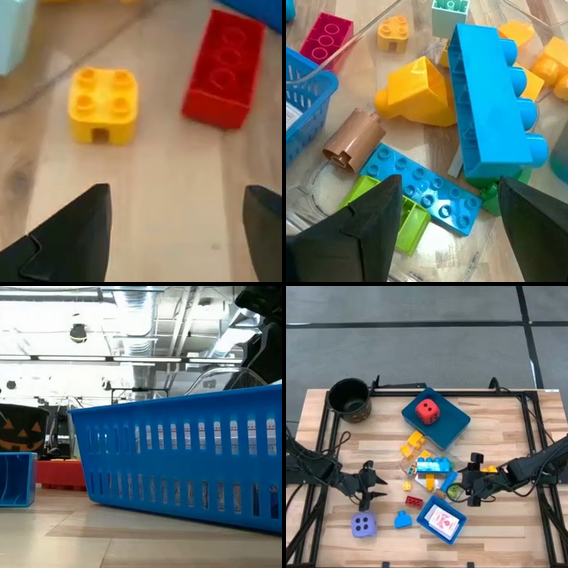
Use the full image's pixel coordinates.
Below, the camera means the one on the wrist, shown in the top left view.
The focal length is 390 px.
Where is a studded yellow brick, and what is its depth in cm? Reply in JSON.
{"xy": [104, 103], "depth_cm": 18.0}
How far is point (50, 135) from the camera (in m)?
0.191
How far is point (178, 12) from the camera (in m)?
0.249
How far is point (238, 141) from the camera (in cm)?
20.0
